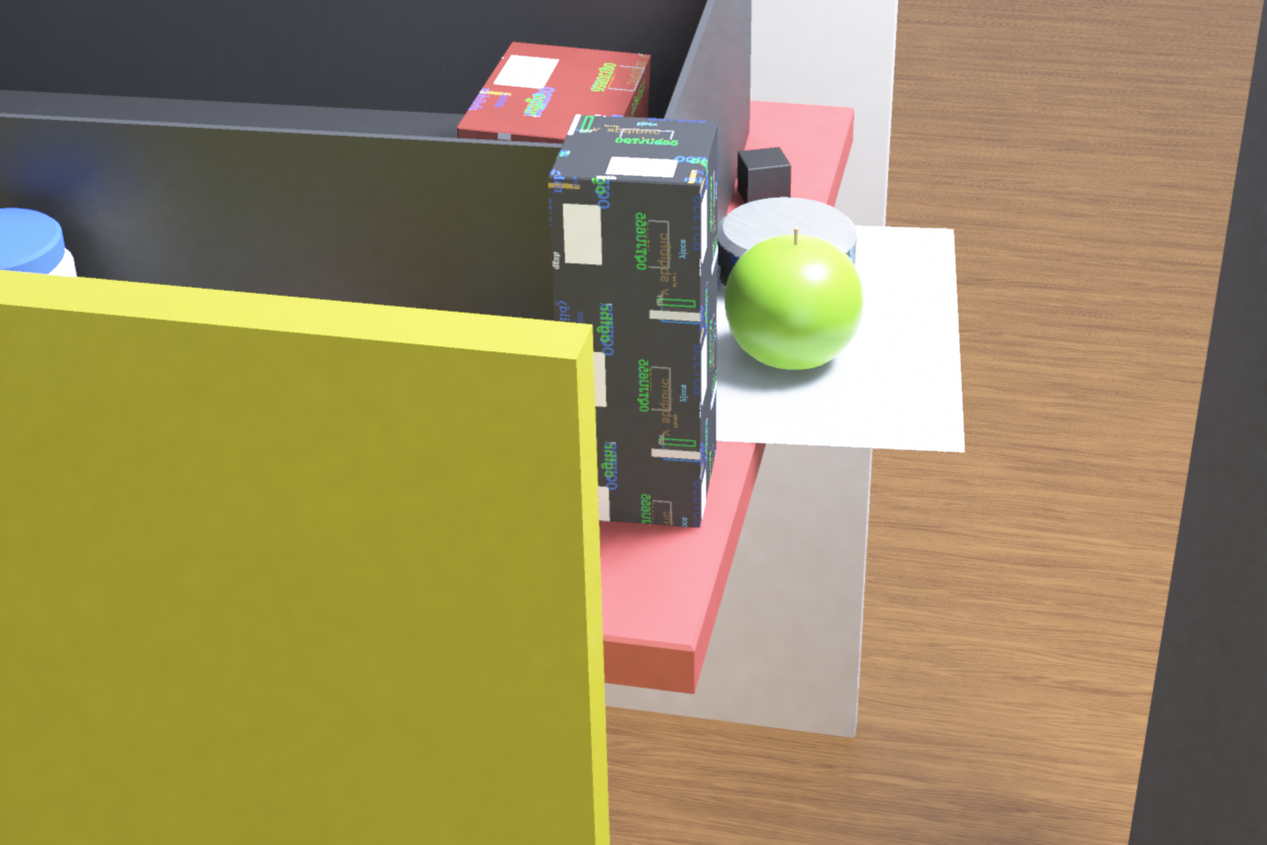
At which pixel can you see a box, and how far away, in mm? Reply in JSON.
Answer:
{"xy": [643, 304], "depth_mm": 939}

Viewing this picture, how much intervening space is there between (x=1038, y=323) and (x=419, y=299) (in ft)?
5.79

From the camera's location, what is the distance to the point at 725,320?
1180 mm

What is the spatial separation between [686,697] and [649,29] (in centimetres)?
84.9

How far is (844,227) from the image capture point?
1.20 metres

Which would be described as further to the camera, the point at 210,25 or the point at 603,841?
the point at 210,25

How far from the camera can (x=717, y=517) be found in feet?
3.32

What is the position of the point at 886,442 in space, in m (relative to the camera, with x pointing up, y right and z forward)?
(-0.011, 0.135, 1.067)

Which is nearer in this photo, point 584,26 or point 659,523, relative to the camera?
point 659,523

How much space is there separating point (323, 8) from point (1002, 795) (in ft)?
3.33

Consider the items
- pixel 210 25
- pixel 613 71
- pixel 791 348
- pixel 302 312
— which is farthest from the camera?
pixel 210 25

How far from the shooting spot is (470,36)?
139.4 cm

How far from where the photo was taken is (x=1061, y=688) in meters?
2.06

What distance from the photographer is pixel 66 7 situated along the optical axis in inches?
56.46

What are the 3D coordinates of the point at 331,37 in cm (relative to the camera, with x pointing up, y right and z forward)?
(27.3, -21.4, 141.2)

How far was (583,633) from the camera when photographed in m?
0.63

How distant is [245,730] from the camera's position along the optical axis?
68.2 cm

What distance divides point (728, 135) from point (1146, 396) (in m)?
1.40
